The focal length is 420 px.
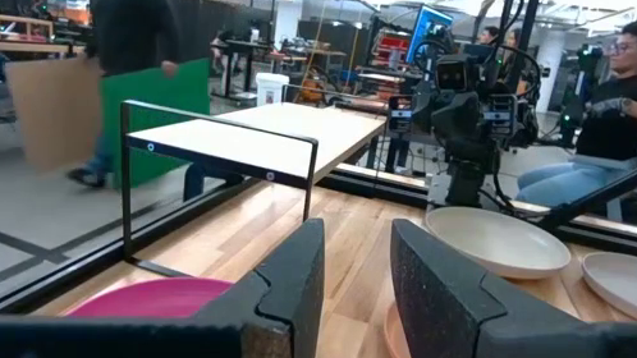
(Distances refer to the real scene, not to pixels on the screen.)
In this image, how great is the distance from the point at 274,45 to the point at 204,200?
4.235 meters

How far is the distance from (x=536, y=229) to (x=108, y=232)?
213.7 centimetres

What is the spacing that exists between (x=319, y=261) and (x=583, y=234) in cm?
75.0

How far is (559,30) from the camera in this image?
159.24 inches

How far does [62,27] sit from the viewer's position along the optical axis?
126.70 inches

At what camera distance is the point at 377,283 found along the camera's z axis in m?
0.491

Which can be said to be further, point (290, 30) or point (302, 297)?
point (290, 30)

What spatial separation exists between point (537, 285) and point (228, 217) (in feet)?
1.401

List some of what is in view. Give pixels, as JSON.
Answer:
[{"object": "seated person", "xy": [612, 124]}]

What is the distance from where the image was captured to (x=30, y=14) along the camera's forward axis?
3191mm

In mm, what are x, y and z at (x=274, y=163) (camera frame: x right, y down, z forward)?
(-41, -15, 383)

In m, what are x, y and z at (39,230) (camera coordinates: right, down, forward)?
(-1.412, 0.261, 2.106)

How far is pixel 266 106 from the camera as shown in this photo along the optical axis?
2.253 feet

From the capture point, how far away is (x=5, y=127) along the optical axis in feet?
11.510

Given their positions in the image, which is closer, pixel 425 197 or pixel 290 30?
pixel 425 197

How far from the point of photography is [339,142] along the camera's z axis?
1.666ft

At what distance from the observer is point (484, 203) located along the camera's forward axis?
73.9 centimetres

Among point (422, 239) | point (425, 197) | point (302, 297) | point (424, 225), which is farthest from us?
point (425, 197)
